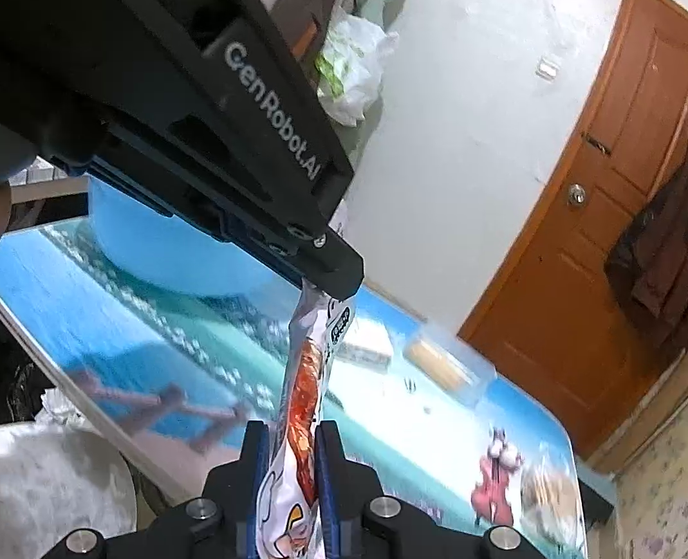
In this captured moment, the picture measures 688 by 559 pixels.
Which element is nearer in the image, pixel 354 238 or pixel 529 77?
pixel 529 77

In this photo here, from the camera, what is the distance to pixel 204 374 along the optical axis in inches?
9.36

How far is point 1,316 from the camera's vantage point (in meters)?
0.196

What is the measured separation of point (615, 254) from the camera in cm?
127.9

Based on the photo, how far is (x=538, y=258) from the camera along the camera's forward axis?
1.457 meters

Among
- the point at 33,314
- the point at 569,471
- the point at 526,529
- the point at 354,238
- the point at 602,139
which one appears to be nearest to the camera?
the point at 33,314

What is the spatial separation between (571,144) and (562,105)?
16.1 cm

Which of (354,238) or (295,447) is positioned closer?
(295,447)

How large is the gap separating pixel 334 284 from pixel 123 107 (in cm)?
9.3

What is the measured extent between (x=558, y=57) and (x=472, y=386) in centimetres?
153.8

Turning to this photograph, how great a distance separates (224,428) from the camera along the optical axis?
0.206 meters

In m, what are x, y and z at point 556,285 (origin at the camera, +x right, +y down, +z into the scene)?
(0.868, 0.001, 1.443)

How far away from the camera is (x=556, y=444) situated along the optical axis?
0.375 metres

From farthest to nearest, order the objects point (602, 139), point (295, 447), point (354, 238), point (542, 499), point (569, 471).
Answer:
point (354, 238)
point (602, 139)
point (569, 471)
point (542, 499)
point (295, 447)

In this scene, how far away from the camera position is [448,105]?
4.862 feet

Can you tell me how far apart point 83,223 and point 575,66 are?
66.86 inches

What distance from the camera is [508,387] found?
0.441 metres

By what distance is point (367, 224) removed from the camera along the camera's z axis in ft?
5.750

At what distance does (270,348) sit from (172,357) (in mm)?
81

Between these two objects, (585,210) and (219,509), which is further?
(585,210)

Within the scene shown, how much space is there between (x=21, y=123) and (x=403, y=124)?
1684 mm

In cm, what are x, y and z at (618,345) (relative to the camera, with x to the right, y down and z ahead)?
(116.7, 22.7, 134.7)

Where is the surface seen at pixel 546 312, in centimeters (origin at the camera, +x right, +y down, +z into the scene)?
(84.2, 11.0, 147.6)
